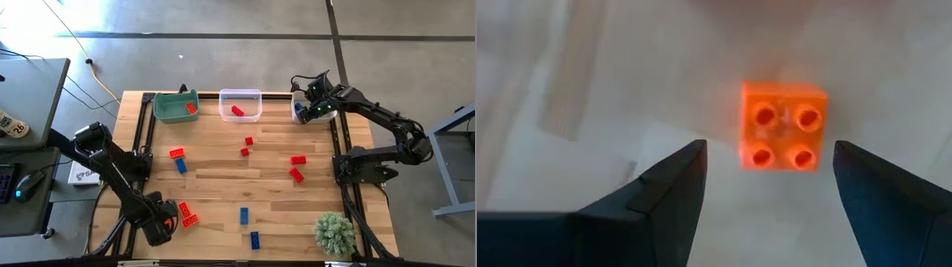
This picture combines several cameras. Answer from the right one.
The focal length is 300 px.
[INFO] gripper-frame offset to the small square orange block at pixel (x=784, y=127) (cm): right by 0.4; up by 0.5; forward by 1.4
